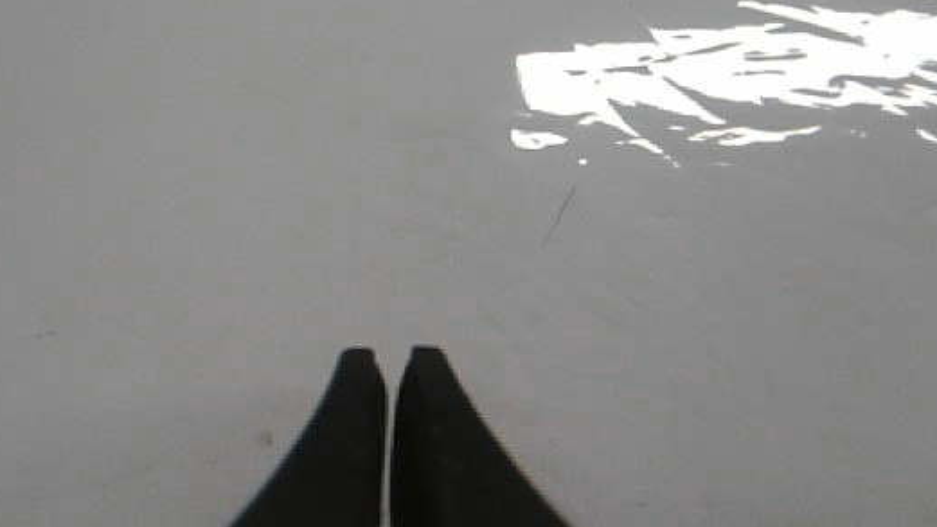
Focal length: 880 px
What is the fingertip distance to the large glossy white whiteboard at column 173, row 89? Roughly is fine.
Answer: About 6 inches.
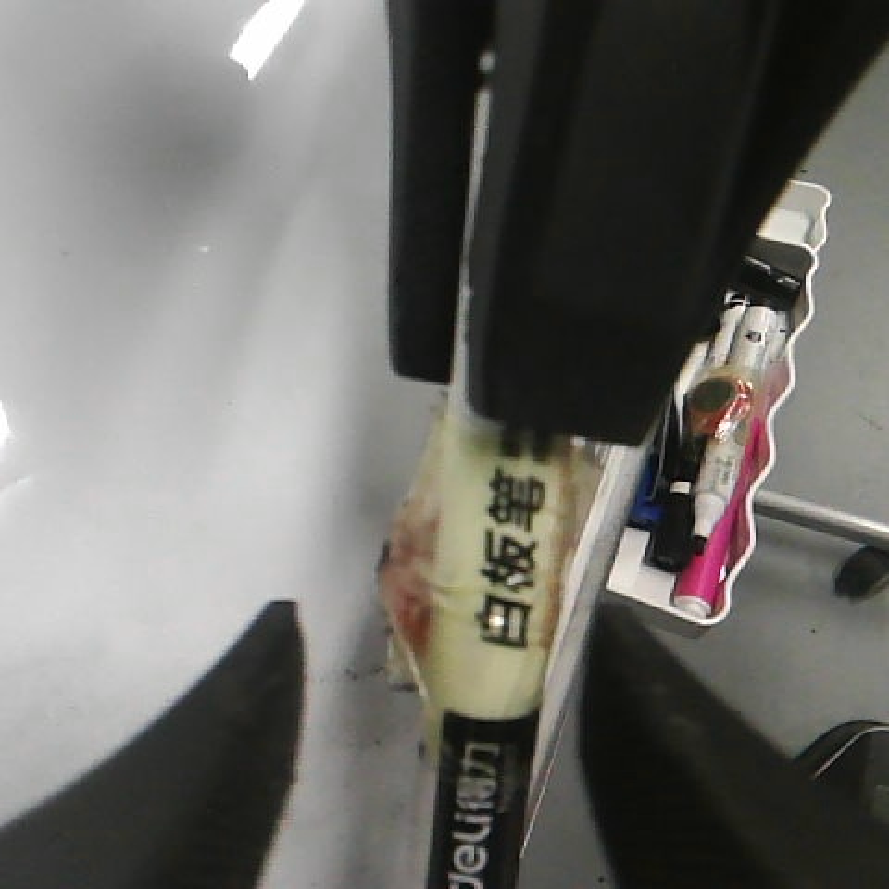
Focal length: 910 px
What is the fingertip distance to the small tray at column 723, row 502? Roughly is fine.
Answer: About 11 inches.
